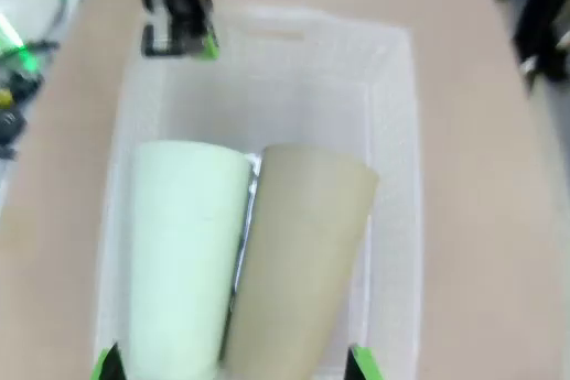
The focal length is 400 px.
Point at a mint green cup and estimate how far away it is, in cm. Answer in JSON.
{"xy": [187, 290], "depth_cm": 24.4}
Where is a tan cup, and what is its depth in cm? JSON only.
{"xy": [302, 279], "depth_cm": 23.8}
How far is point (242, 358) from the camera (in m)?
0.25
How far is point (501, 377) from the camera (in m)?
0.30
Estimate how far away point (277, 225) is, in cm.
24.1
